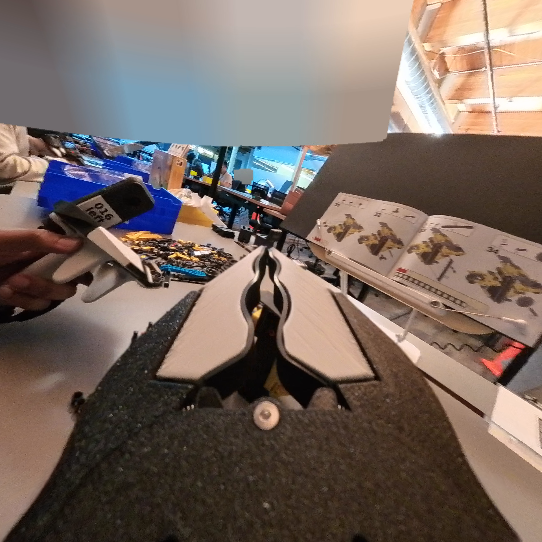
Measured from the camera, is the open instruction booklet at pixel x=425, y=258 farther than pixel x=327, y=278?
No.
